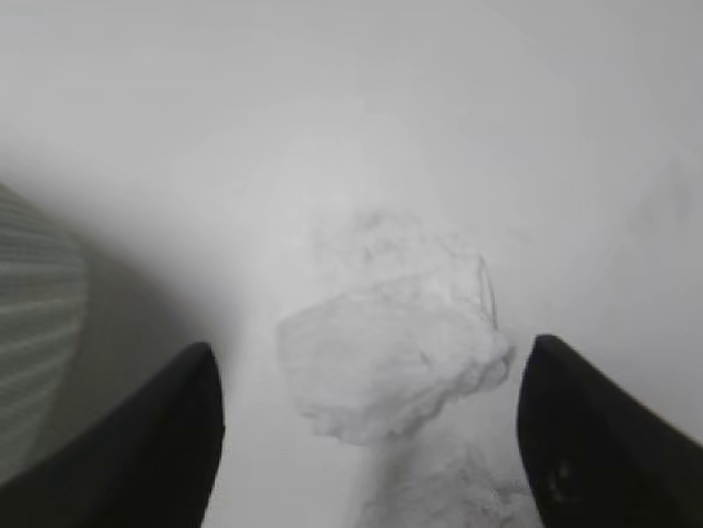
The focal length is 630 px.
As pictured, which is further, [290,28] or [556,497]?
[290,28]

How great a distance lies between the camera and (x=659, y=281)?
0.747 ft

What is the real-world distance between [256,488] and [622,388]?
0.448 feet

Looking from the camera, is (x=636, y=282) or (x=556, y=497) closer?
(x=556, y=497)

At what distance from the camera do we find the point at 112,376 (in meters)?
0.25

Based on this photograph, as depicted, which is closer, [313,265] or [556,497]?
[556,497]

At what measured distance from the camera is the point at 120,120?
26.9 centimetres

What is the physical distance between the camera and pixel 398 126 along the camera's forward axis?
25.1 centimetres

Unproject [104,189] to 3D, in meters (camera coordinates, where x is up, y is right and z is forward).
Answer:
(0.030, -0.100, 0.263)

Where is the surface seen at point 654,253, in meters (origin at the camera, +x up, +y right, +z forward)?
(0.004, 0.112, 0.230)

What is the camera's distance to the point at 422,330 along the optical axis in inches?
8.98

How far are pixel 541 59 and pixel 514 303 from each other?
9.8 centimetres

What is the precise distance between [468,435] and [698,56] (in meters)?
0.17

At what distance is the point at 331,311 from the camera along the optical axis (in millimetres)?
240

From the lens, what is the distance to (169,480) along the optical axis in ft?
0.31

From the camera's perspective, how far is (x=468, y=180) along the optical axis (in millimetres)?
243

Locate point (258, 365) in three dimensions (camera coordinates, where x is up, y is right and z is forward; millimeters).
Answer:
(-38, -35, 241)

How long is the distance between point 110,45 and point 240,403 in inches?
6.40

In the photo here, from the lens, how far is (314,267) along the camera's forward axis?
245 mm
